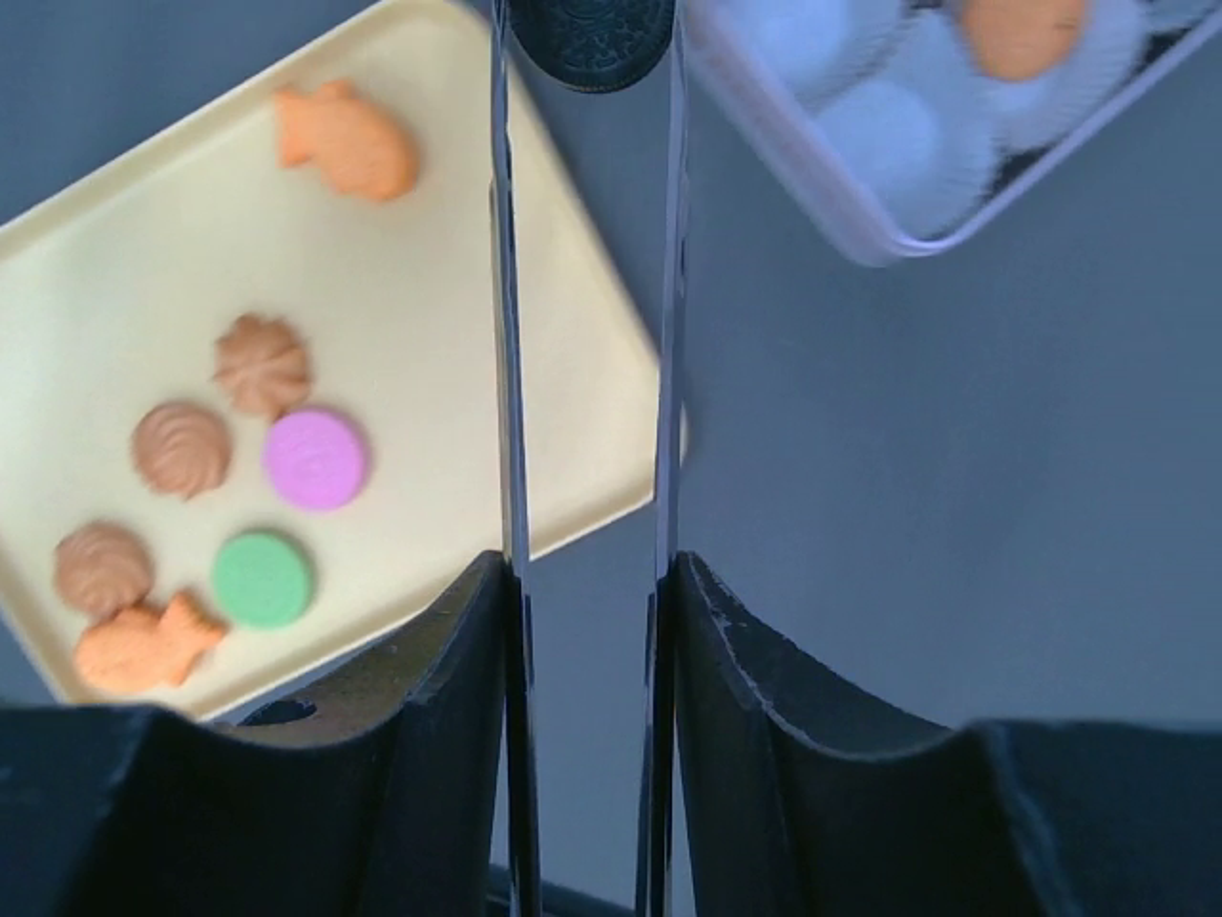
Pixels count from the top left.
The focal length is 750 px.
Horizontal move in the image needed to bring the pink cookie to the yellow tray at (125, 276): left.
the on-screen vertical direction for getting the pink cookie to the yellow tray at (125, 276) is up
